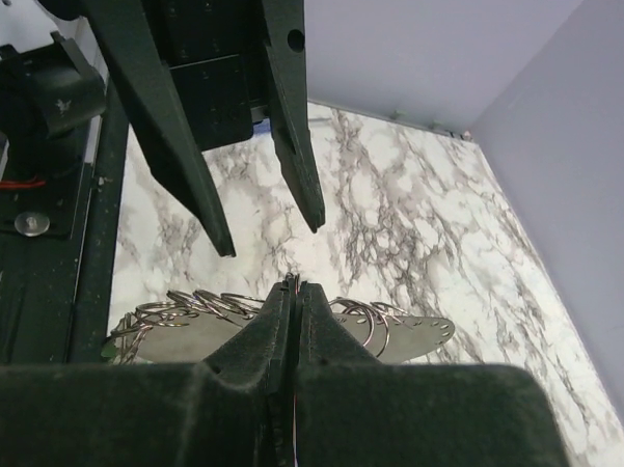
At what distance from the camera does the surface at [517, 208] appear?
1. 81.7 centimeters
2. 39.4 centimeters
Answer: 1.
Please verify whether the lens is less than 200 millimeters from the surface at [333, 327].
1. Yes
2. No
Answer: 1.
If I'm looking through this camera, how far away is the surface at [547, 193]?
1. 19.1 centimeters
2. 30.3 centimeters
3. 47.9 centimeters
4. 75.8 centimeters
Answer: 4.
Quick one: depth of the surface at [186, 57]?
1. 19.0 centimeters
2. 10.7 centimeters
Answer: 1.
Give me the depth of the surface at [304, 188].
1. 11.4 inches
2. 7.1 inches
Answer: 2.
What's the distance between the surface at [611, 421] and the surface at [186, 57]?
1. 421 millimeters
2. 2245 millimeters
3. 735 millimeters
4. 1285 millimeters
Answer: 3.
